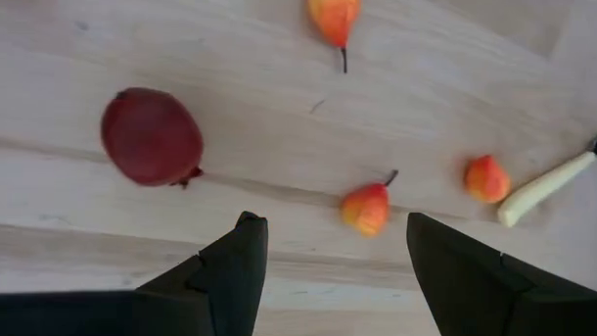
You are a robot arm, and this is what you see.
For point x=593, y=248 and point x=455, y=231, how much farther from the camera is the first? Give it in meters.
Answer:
0.24
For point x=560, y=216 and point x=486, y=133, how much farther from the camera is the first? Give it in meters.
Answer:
0.05
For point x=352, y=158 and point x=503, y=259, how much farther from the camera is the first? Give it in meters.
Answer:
0.15
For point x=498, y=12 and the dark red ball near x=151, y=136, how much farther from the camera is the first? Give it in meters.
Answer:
0.08
